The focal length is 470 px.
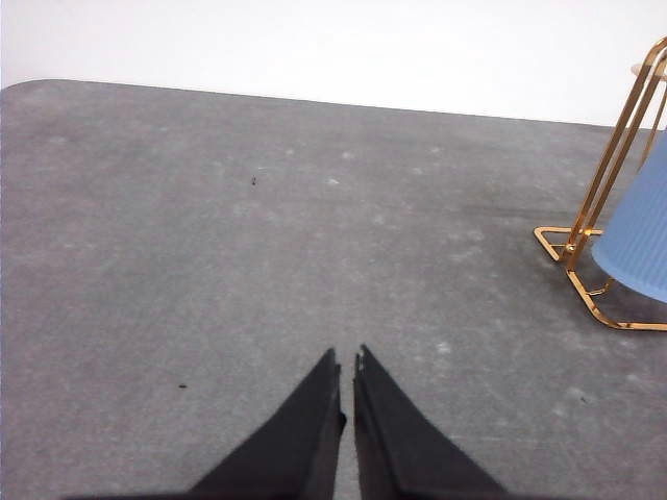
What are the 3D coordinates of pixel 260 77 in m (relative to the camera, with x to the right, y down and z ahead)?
(-0.125, -0.246, 0.680)

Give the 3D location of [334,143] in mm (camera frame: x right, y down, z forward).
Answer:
(-16, -127, 567)

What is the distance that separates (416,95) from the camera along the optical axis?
696mm

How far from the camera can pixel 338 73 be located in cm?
67.8

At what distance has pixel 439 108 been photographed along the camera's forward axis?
0.707 meters

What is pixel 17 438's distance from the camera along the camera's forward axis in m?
0.217

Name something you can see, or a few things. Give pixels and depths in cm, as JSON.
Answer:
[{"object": "rack", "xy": [585, 233], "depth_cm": 35.6}]

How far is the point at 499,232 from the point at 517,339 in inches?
5.43

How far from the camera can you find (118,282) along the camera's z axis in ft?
1.032

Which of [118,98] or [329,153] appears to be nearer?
[329,153]

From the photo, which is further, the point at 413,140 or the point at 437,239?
the point at 413,140

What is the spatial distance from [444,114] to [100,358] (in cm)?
58.9

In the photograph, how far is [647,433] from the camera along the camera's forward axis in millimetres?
252

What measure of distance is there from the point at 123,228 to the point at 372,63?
0.443 m

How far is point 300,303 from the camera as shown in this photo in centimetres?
31.4

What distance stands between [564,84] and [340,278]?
53.8 cm

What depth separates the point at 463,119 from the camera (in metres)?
0.696

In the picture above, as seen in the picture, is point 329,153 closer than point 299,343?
No
